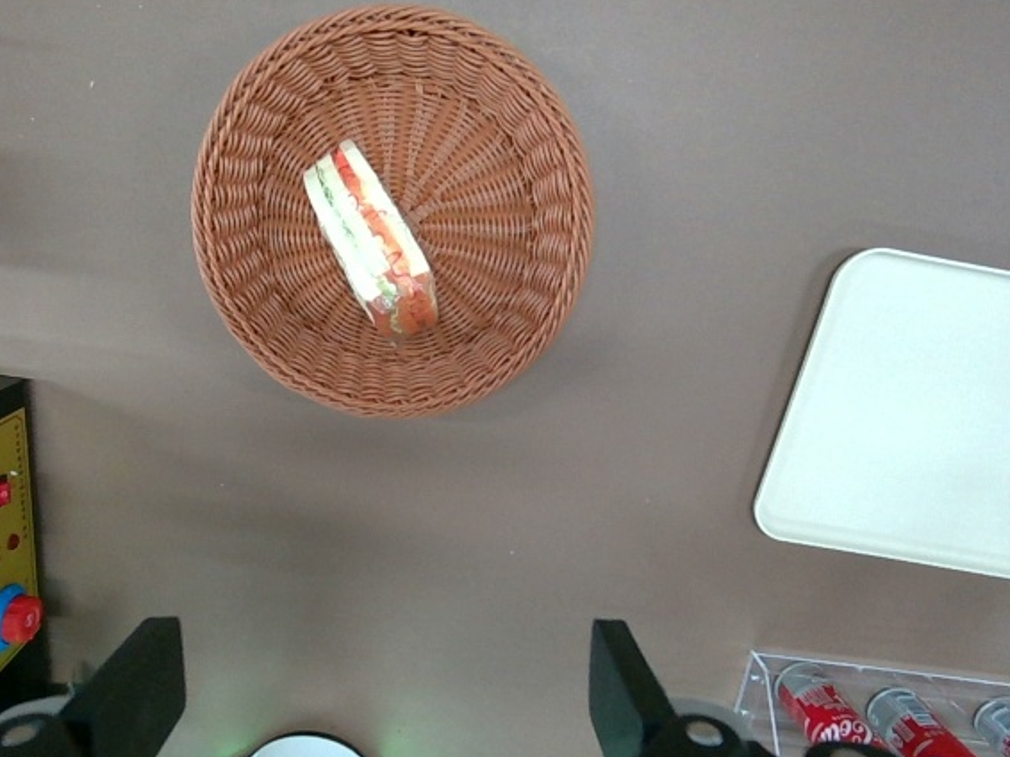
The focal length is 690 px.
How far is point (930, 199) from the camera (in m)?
0.54
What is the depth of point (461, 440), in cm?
61.5
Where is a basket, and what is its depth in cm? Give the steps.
Position in the image: (471, 143)
Opposite edges: (392, 6), (392, 415)
Apparent size = 415 - 6 = 409 px
True size ≈ 28.9 cm
Distance from the camera = focal length * true size / apparent size = 690 * 28.9 / 409 = 48.8 cm
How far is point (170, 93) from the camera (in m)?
0.53
